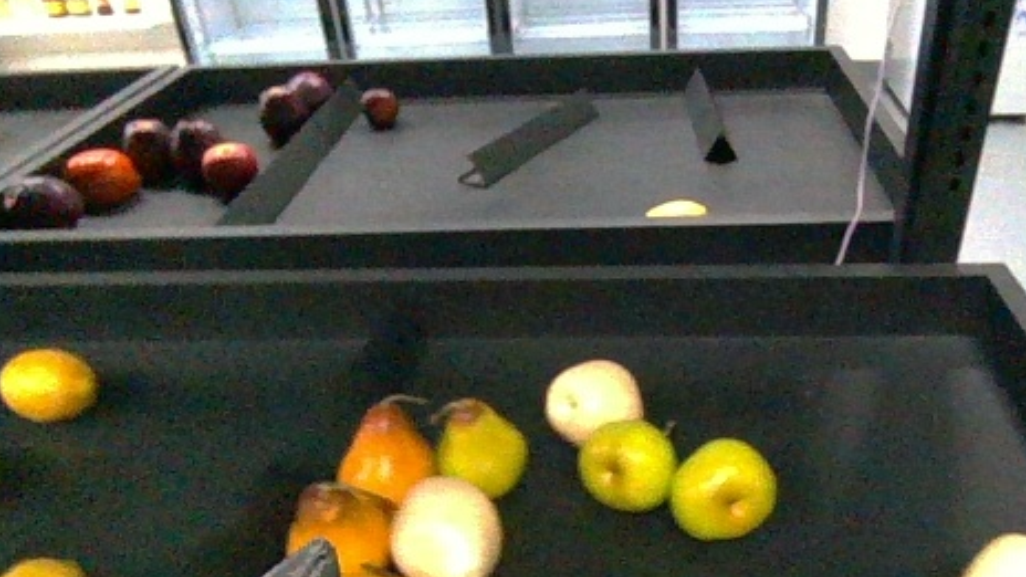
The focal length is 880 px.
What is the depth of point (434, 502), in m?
0.614
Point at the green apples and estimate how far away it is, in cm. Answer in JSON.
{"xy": [629, 465], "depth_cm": 67.2}
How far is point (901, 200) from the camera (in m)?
0.888
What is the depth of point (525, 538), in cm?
67.4
